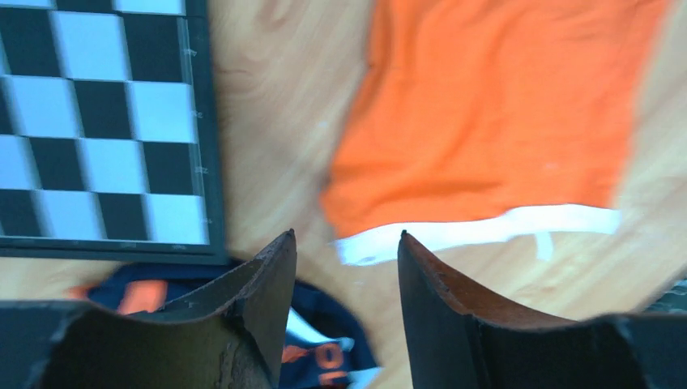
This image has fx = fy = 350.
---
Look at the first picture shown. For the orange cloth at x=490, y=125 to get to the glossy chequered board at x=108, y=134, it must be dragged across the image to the left.
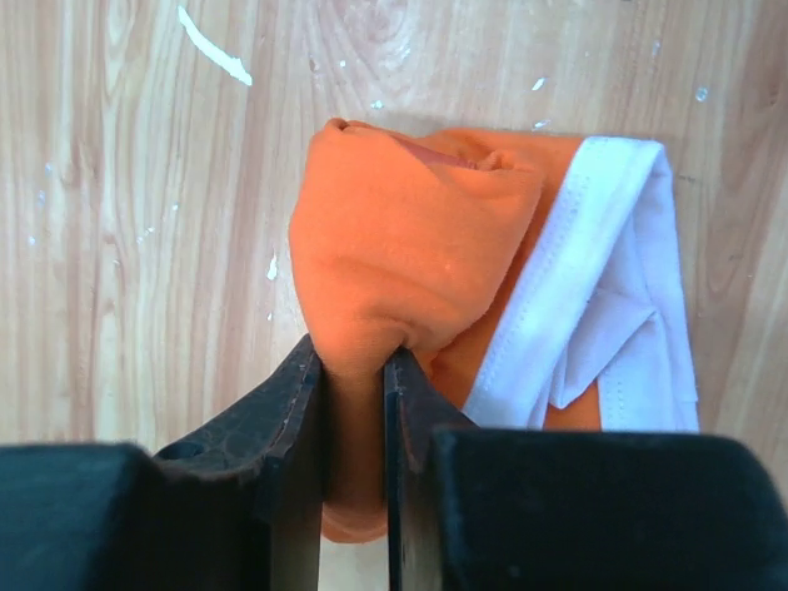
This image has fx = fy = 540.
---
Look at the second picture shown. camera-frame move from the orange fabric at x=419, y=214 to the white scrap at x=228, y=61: 5.6 cm left, 5.4 cm up and 4.5 cm forward
